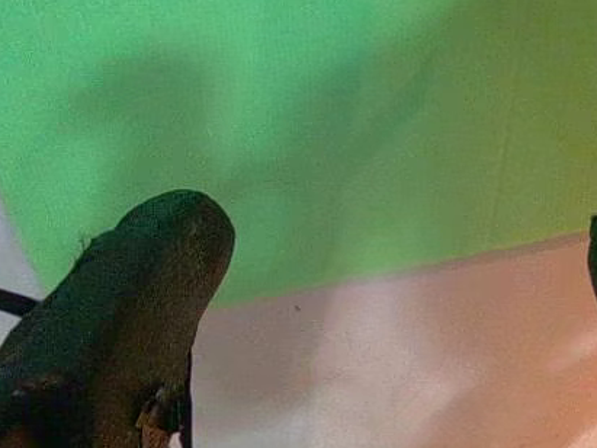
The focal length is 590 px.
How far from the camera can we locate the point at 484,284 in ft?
1.45

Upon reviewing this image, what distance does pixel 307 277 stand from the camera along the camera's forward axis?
397 mm

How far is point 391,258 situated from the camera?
403 mm

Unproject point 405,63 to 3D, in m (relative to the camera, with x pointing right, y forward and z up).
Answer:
(0.057, 0.307, 0.085)

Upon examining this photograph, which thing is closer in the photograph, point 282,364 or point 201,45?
point 201,45

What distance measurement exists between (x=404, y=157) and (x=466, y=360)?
23.5cm

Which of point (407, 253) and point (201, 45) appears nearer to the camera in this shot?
point (201, 45)

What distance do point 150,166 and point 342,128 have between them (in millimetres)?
104

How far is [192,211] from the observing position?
0.09m

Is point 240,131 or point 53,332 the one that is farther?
point 240,131

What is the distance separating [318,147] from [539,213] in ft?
0.58

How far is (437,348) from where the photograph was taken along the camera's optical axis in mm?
484

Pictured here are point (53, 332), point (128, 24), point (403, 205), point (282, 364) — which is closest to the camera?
point (53, 332)

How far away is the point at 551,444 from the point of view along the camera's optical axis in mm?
666

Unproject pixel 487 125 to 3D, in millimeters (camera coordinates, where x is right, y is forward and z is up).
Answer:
(113, 344, 59)

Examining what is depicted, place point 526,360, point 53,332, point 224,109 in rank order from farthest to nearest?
point 526,360 → point 224,109 → point 53,332

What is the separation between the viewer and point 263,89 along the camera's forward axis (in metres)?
0.30

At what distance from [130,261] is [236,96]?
0.770 ft

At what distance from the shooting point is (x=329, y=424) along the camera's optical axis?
52.3cm

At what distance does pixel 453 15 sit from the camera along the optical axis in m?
0.29

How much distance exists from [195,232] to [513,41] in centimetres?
27.7

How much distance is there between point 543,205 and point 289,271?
0.594ft

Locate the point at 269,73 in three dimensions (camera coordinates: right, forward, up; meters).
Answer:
(-0.014, 0.297, 0.076)
